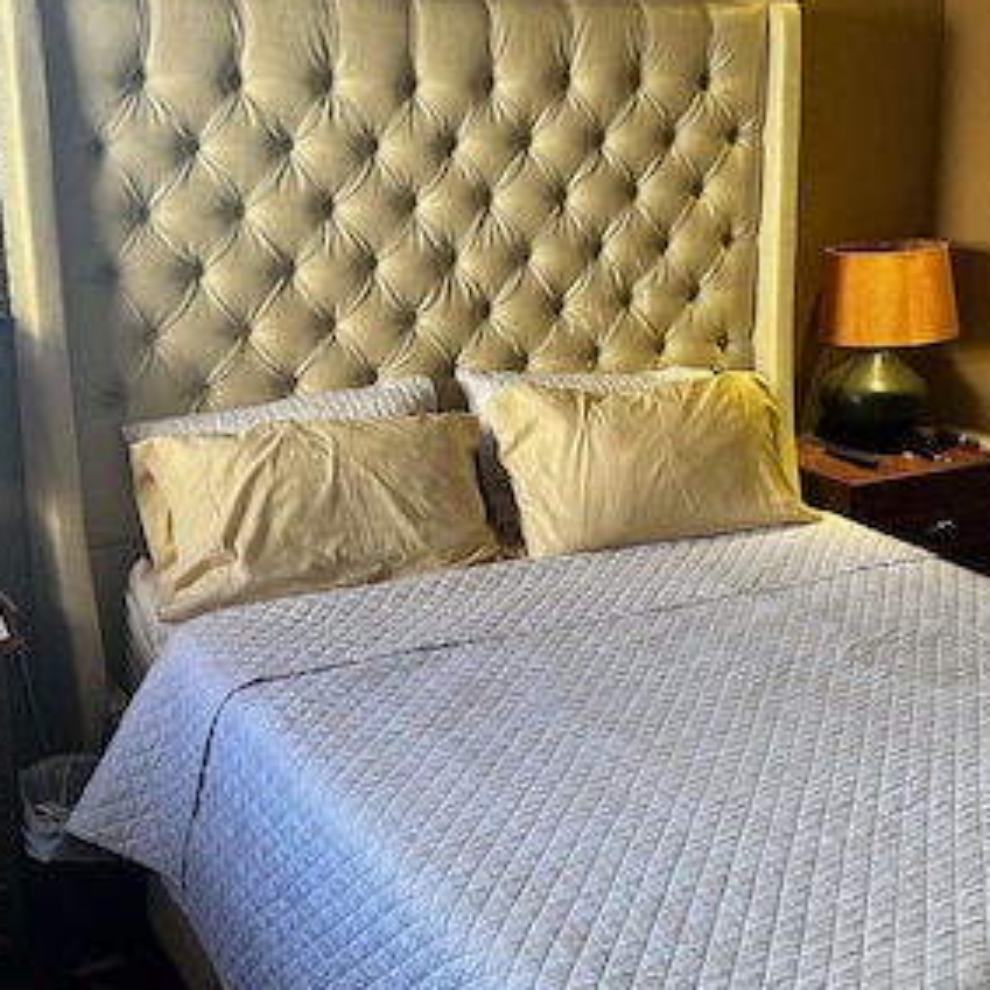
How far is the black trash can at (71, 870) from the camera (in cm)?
262.5
